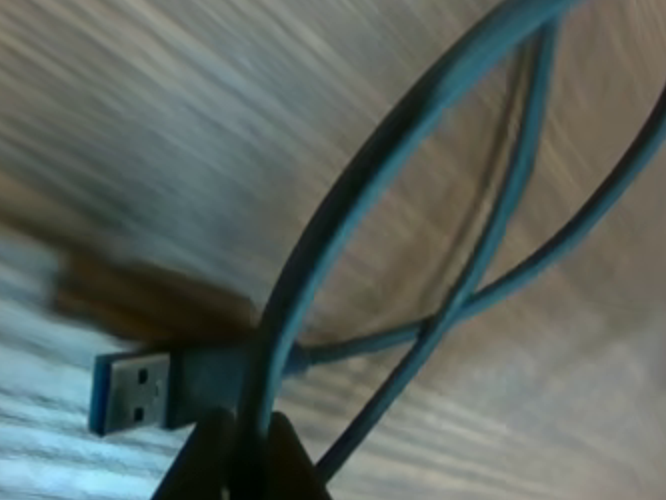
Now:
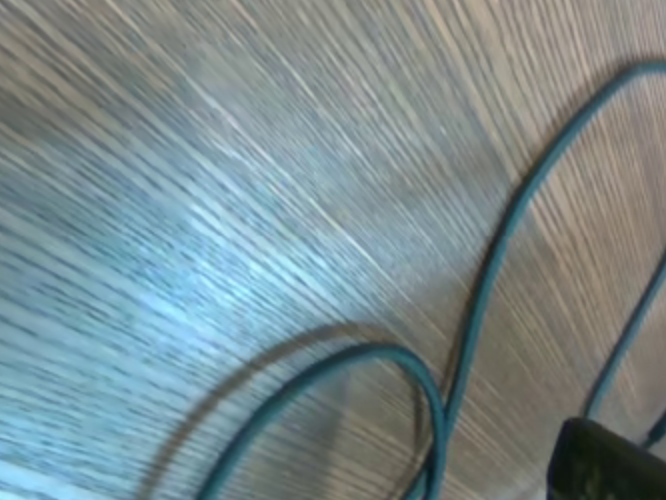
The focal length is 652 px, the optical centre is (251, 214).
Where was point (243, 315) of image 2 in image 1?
out of view
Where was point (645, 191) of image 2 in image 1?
out of view
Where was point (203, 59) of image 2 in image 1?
out of view
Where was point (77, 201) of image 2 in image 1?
out of view
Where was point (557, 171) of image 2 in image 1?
out of view
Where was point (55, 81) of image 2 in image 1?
out of view
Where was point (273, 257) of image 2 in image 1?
out of view
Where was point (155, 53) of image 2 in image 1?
out of view
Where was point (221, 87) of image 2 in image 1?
out of view
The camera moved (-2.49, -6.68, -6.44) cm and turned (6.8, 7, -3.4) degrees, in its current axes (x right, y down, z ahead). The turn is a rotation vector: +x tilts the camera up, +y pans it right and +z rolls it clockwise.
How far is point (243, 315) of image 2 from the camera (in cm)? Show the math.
Same point in image 1: out of view, so can't triangulate
Depth ≈ 13.9 cm
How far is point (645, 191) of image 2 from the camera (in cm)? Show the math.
Same point in image 1: out of view, so can't triangulate
Depth ≈ 24.5 cm
